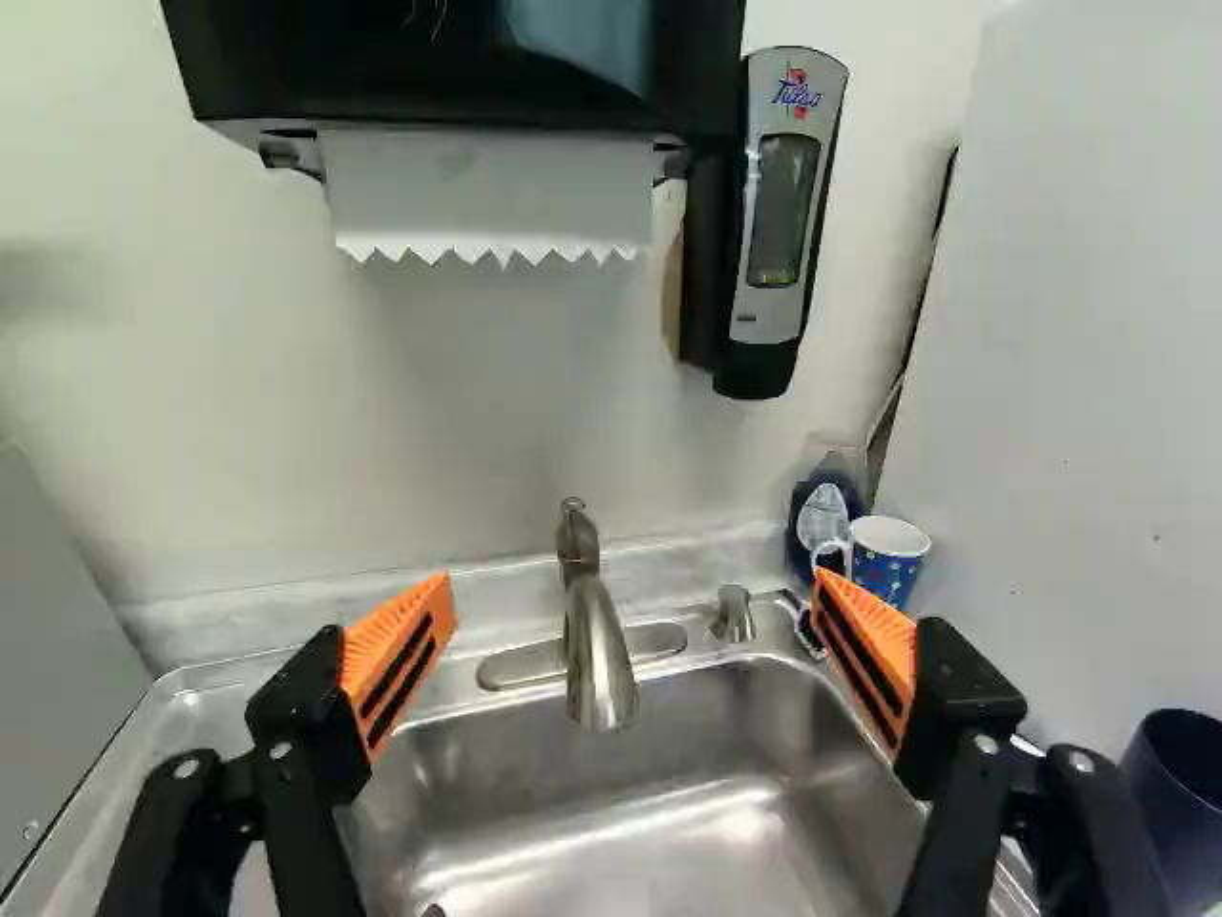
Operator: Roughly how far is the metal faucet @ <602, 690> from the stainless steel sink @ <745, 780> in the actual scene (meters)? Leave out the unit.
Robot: 0.426
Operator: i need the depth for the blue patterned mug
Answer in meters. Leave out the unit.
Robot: 0.521
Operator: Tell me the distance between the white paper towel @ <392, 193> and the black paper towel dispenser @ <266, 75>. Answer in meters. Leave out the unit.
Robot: 0.071
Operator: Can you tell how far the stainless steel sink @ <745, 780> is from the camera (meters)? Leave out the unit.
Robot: 0.600
